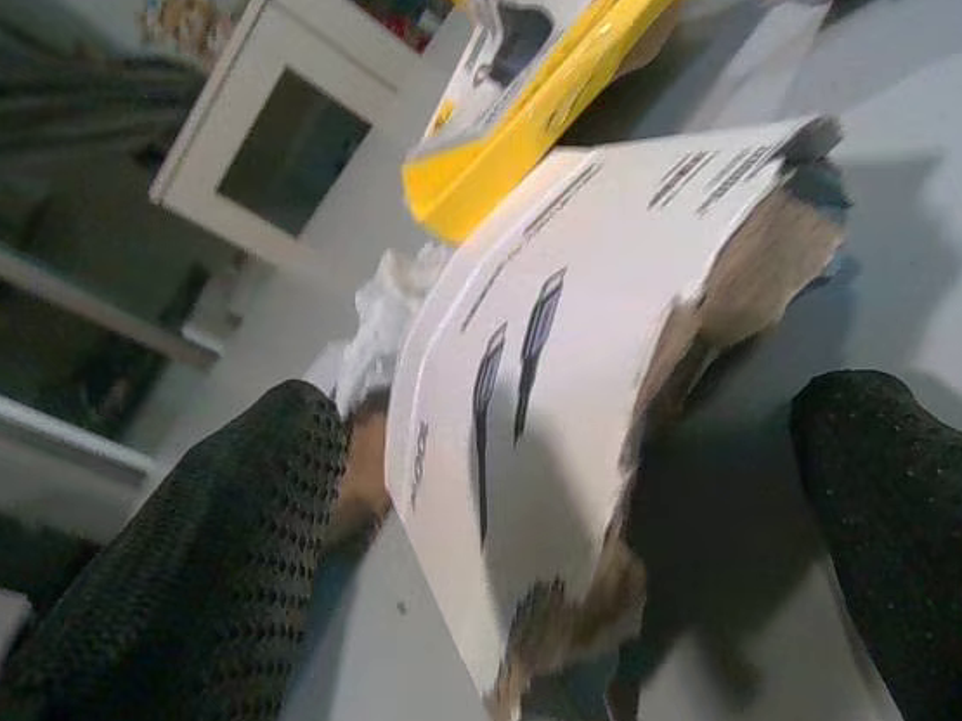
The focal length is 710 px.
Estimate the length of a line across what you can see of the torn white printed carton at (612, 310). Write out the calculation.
Real size ≈ 9.0 cm
Edge pixels: (447, 627), (705, 132)
Apparent size = sqrt((705 - 447)^2 + (627 - 132)^2) = 558 px
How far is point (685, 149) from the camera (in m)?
0.112
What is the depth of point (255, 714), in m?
0.071
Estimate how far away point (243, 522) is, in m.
0.070
